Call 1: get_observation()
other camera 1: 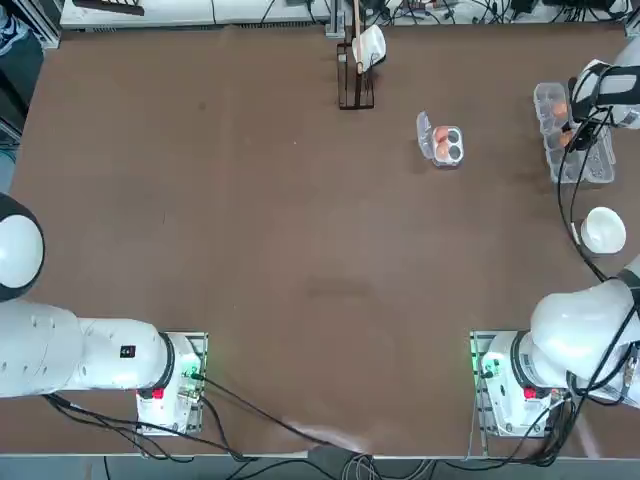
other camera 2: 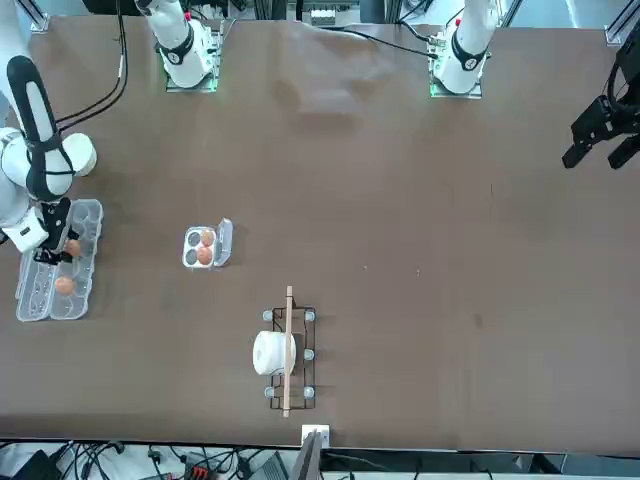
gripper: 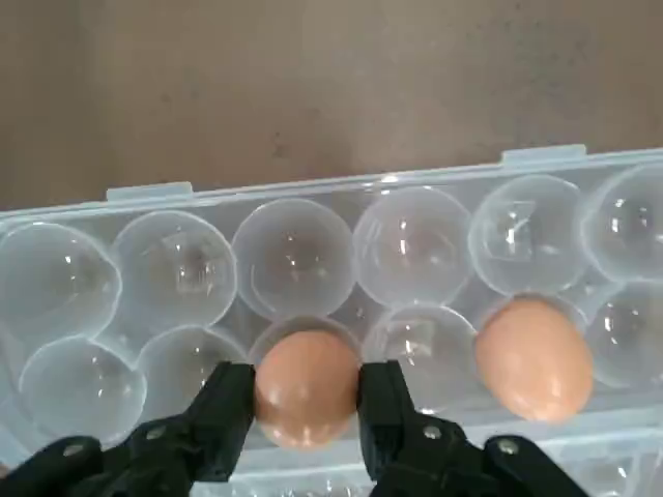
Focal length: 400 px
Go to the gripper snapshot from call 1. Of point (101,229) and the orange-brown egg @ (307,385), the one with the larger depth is point (101,229).
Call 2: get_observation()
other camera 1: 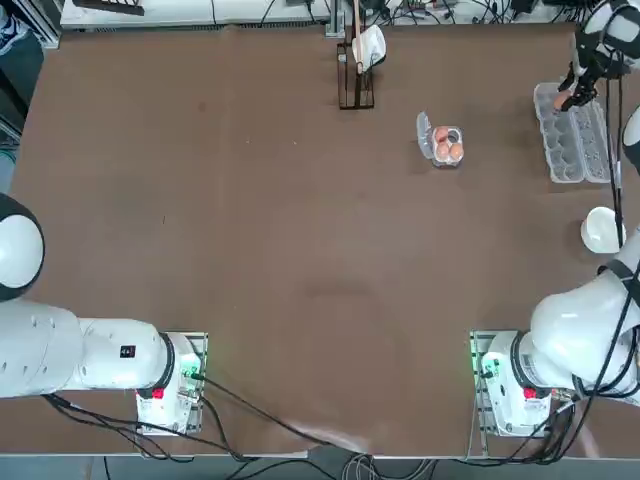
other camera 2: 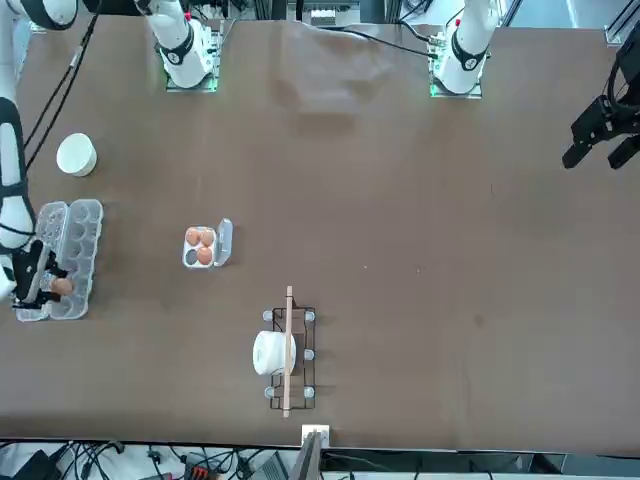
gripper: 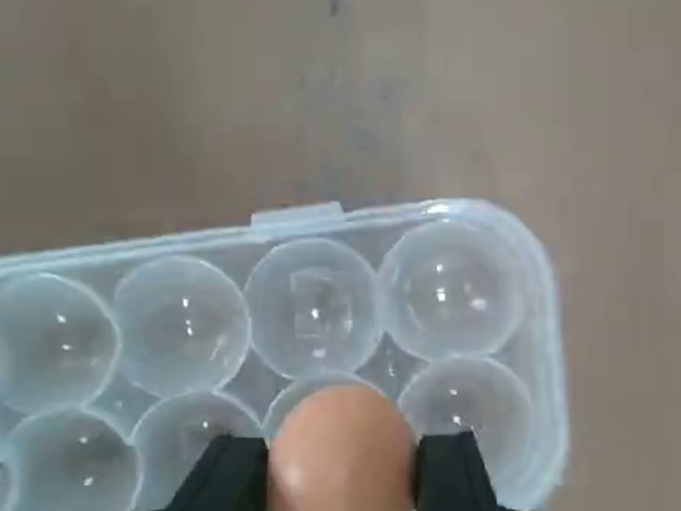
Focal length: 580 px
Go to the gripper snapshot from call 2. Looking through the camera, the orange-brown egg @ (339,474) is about 12.3 cm away.
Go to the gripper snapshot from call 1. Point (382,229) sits 16.4 cm from the camera.
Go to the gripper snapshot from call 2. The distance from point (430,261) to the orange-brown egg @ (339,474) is 10.2 cm.
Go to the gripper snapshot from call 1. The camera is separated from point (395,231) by 16.8 cm.
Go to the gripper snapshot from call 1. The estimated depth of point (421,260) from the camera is 17.1 cm.
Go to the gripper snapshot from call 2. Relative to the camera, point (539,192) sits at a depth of 22.1 cm.
